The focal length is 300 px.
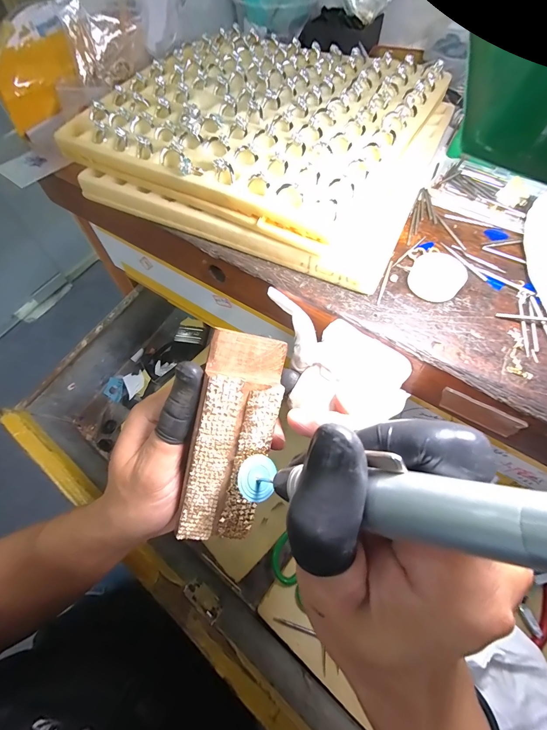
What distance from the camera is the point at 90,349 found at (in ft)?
1.37

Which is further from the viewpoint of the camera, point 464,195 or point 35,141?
point 35,141

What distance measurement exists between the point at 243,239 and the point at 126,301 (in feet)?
0.93

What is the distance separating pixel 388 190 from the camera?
0.22 metres

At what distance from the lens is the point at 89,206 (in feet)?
1.03

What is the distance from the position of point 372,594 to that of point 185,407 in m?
0.12

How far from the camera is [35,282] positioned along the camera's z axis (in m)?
1.58

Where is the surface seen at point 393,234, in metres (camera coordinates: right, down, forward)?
(0.090, -0.098, 0.225)

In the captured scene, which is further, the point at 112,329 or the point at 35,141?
the point at 112,329

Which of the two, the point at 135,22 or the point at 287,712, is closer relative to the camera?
the point at 287,712

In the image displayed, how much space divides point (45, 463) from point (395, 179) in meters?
0.45

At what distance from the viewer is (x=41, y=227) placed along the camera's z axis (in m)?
1.45

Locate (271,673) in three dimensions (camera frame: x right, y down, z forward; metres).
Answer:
(-0.002, 0.284, 0.277)

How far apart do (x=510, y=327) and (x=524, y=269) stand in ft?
0.17

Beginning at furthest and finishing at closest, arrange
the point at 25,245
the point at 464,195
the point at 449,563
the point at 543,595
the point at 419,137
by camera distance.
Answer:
the point at 25,245 > the point at 543,595 > the point at 419,137 > the point at 464,195 > the point at 449,563

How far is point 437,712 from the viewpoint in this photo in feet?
0.41

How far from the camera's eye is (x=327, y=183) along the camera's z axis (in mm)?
203

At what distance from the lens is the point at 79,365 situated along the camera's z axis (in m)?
0.42

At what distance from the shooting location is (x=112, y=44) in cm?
28.7

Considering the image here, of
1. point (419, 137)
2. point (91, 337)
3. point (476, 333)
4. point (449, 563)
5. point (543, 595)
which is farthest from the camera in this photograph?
point (91, 337)

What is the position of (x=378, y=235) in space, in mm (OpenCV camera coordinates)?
(75, -92, 214)

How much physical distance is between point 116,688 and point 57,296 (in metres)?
1.52

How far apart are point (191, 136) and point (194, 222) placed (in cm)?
7.3
